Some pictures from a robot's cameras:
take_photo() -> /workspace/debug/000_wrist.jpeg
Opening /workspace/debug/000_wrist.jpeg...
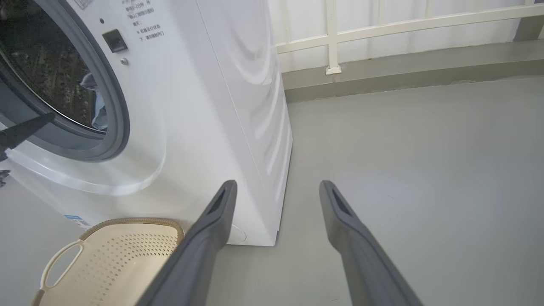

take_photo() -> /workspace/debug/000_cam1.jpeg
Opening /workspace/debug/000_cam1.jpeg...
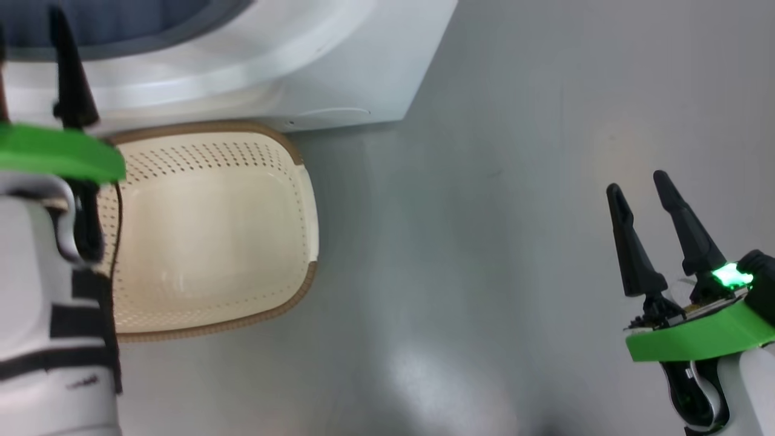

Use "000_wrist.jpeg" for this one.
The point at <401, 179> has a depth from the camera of 52.0 cm.
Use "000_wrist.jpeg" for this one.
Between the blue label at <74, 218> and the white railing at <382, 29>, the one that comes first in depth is the blue label.
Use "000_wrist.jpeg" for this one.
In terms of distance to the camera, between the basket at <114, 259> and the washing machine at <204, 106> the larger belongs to the basket.
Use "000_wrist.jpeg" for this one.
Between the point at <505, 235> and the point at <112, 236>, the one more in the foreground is the point at <505, 235>.
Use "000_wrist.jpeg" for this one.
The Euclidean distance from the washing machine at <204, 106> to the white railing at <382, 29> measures 89.7 cm.
